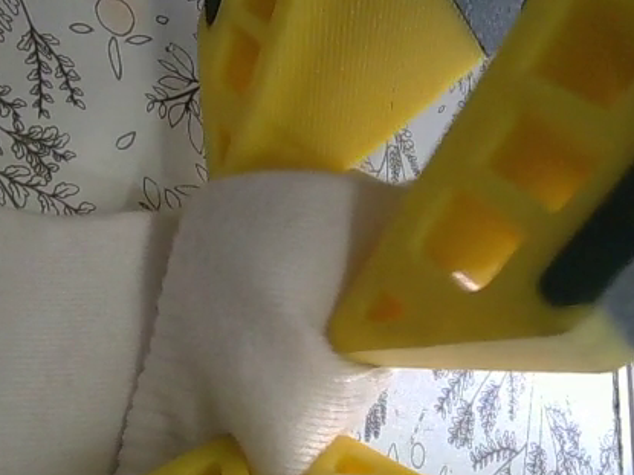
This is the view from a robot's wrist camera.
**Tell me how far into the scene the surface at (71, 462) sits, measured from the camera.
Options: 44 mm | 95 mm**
95 mm

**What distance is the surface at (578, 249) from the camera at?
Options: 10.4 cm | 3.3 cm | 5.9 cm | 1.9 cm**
5.9 cm

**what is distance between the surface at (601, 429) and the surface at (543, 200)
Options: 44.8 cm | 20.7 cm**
20.7 cm

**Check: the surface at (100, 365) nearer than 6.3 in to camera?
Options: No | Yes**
Yes

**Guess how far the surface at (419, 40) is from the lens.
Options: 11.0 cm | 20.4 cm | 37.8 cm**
11.0 cm

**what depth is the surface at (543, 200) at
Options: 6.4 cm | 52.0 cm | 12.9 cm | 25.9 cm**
6.4 cm

